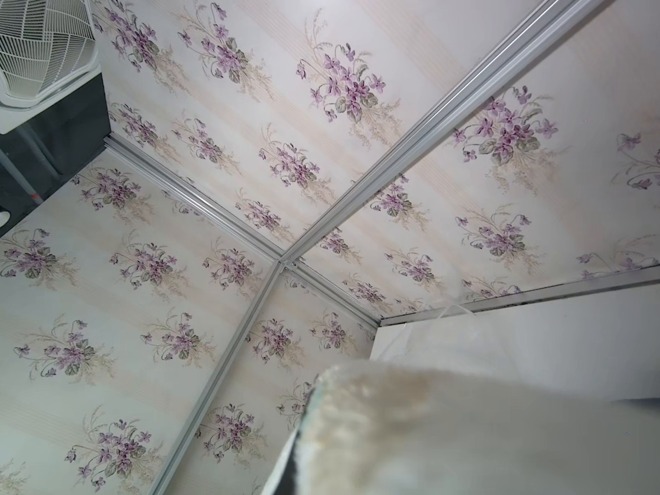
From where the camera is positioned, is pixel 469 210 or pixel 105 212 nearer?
pixel 469 210

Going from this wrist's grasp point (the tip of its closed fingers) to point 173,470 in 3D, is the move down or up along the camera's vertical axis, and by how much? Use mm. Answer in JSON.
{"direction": "down", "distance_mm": 403}

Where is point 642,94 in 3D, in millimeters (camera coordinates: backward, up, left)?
(-307, 156, -341)

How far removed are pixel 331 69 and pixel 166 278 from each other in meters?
0.63

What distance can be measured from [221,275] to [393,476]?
799mm

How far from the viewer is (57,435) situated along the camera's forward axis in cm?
55.5

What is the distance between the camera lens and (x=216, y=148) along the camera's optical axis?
2.108 ft

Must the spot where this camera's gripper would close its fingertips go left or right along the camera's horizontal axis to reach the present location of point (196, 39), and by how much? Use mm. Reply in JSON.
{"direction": "left", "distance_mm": 227}

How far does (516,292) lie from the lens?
23.87 inches

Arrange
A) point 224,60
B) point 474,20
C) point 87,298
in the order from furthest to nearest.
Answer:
point 87,298, point 224,60, point 474,20

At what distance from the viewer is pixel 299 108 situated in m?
0.49

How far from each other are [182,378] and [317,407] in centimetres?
74.6

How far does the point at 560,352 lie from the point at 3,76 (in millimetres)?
2619

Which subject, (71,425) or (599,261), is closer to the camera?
(599,261)

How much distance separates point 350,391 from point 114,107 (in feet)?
2.83

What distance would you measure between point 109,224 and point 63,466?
0.49 meters

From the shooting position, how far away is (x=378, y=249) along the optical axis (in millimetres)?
692

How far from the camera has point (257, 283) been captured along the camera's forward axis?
2.765 ft

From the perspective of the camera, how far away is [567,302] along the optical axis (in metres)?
0.49

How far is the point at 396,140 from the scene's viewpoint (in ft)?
1.52

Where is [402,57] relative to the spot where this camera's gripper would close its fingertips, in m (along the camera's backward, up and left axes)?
(-0.278, 0.289, -0.098)

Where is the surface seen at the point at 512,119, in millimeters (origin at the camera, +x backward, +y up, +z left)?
(-378, 162, -247)

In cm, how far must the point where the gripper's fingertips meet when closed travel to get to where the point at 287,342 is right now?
78.3

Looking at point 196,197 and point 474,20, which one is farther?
point 196,197

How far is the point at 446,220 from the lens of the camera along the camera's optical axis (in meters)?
0.55

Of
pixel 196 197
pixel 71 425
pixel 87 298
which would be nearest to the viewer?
pixel 71 425

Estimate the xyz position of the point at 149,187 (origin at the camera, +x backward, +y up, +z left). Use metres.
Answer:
(-0.770, 0.158, 0.507)
